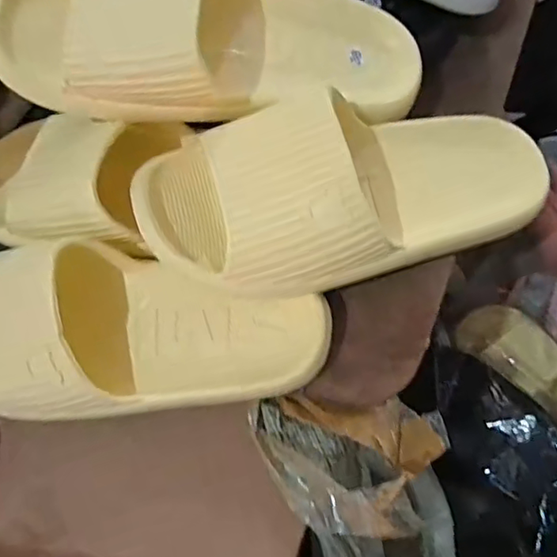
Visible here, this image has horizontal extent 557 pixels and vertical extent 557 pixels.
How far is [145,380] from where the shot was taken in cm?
35.2

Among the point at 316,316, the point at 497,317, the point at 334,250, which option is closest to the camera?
the point at 334,250

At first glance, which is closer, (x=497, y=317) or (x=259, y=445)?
(x=259, y=445)

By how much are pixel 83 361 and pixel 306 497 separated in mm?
158

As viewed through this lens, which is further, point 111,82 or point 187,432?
point 187,432

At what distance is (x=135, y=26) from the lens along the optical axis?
1.016ft

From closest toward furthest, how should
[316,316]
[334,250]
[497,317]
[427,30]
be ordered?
1. [334,250]
2. [316,316]
3. [427,30]
4. [497,317]

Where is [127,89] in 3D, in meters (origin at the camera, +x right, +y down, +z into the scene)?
(-0.083, -0.104, 0.325)

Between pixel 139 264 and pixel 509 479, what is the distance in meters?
0.414

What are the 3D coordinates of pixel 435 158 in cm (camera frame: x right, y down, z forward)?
(10.1, -7.7, 36.4)

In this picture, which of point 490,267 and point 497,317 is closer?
point 490,267

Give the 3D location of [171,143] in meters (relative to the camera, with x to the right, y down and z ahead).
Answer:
(-0.063, -0.080, 0.347)

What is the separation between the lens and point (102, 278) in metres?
0.366

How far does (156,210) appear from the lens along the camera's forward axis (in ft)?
1.088

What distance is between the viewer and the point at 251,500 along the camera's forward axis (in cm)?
34.5

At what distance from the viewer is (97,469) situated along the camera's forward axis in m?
0.364

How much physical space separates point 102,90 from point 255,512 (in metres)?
0.259

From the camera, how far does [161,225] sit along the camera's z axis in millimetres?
330

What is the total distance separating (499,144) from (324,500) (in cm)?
25.1

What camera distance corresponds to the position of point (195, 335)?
35.6 cm

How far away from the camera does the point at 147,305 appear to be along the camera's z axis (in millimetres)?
362

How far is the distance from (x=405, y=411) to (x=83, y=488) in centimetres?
21.1

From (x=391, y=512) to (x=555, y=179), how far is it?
43.1cm
